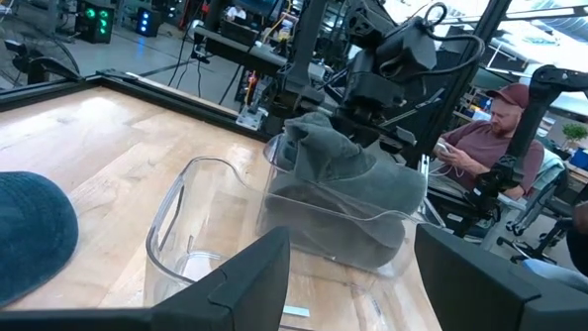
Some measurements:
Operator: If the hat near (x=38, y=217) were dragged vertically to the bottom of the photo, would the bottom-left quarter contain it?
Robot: yes
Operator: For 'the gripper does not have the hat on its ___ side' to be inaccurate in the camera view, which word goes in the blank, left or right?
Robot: left
